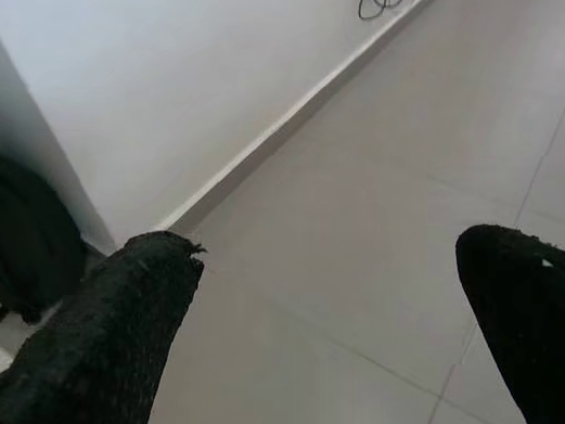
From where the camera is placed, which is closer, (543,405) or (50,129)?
(543,405)

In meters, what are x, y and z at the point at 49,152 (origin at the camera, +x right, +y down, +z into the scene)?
(-0.445, -0.114, 0.852)

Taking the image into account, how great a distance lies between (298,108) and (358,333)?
0.684 meters

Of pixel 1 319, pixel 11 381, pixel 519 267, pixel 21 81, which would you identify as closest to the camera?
pixel 11 381

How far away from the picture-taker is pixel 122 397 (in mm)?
67

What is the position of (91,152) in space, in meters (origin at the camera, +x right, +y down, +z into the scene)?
(-0.368, -0.115, 0.861)

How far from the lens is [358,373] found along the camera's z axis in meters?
0.894

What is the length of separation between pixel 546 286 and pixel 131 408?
0.069 metres

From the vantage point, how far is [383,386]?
0.878 m

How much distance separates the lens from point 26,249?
3.199 feet

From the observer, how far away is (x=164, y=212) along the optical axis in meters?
1.088

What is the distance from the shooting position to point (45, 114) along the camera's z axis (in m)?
0.762

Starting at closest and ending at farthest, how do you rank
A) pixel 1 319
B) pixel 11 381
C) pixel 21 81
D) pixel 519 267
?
pixel 11 381 → pixel 519 267 → pixel 21 81 → pixel 1 319

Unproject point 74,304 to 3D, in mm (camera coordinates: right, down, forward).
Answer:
(-32, 14, 69)

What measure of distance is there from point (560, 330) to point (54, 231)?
1068mm

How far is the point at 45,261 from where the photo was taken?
100.1 cm

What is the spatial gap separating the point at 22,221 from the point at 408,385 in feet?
2.834

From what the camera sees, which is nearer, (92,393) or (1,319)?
(92,393)

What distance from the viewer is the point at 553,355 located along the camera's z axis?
0.068 m

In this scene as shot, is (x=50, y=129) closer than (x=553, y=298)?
No

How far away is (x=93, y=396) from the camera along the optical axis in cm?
6.1

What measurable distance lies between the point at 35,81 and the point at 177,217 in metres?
0.465
